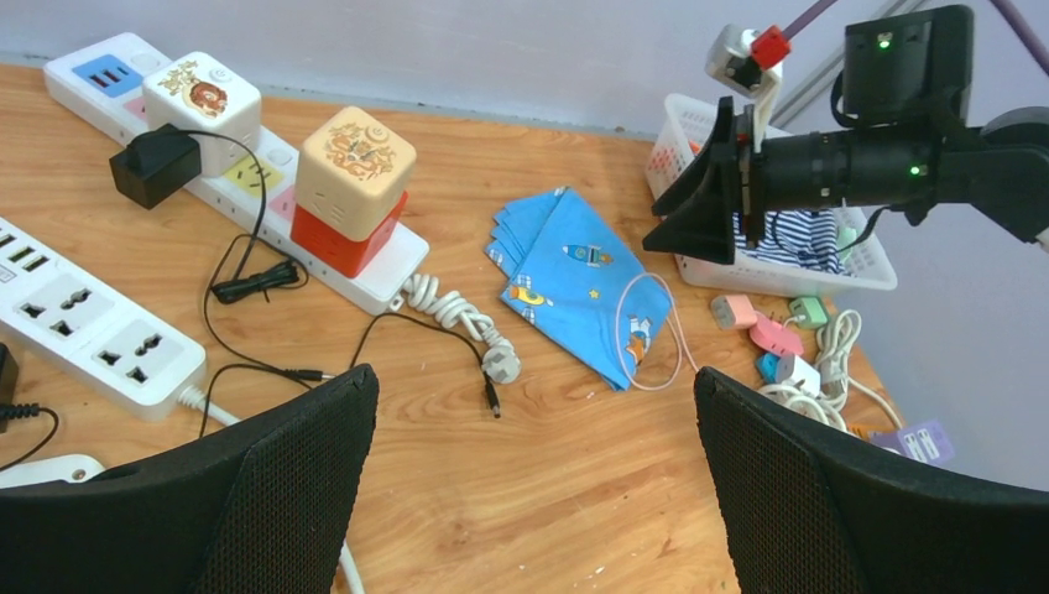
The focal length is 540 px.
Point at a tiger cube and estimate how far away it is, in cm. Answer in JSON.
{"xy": [355, 157], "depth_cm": 33.0}
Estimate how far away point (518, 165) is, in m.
0.632
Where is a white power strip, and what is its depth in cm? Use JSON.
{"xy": [89, 331], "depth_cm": 31.9}
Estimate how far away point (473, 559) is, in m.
0.389
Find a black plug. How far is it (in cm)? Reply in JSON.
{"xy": [155, 166], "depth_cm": 35.0}
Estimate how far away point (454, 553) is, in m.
0.385
